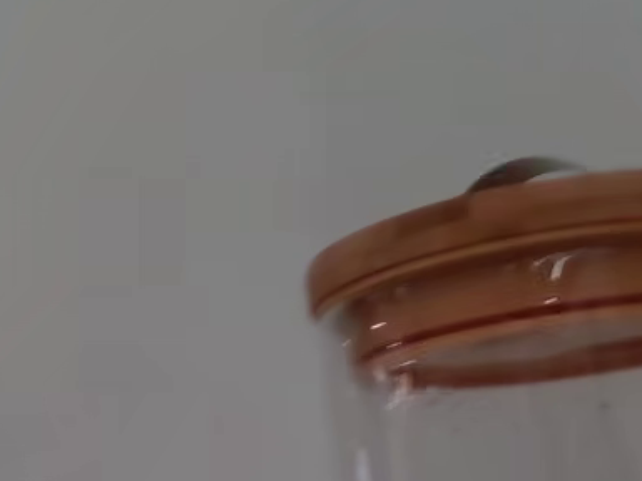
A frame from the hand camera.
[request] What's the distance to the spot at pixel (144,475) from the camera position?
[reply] Approximately 658 millimetres.
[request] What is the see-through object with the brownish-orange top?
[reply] It looks like a clear jar with a brown lid.
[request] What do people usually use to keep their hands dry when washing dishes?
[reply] Rubber gloves
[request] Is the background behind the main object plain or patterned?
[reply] Plain grey
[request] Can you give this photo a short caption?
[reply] Lidded clear jar against a grey background
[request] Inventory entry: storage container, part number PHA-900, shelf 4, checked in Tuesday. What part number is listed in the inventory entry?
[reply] PHA-900
